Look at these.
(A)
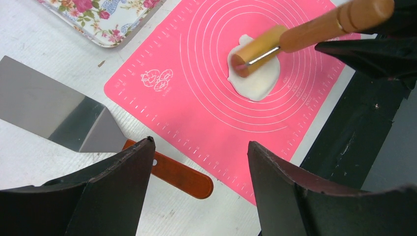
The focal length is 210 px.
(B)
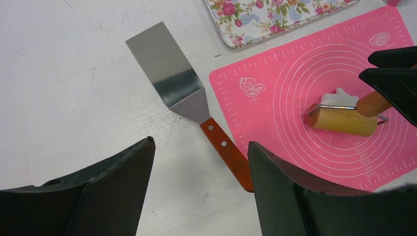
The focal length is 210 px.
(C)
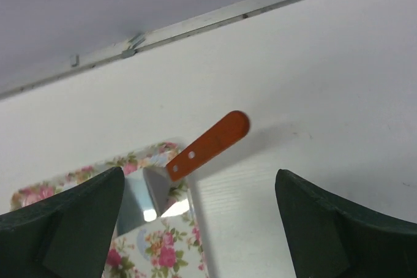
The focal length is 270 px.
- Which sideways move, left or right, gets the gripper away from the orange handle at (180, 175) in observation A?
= right
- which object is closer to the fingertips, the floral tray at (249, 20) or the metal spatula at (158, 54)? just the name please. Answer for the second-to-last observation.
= metal spatula
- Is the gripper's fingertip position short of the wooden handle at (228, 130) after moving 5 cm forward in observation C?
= yes
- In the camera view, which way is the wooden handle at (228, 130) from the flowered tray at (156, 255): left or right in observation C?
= right
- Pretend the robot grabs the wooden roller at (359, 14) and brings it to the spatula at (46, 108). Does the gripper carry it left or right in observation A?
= left
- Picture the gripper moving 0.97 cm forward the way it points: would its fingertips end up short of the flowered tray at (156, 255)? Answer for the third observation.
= yes
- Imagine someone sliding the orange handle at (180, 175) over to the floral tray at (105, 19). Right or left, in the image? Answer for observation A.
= left
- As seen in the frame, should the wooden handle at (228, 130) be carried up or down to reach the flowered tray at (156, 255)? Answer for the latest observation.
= down
